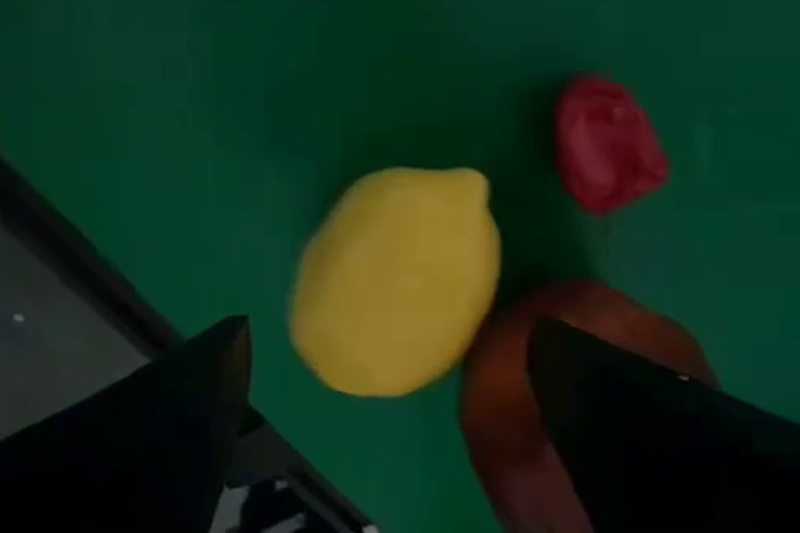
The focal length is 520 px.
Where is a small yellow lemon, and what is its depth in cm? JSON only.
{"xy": [398, 301], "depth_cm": 12.6}
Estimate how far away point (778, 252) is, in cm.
16.4
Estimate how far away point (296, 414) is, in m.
0.208
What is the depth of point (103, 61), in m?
0.148
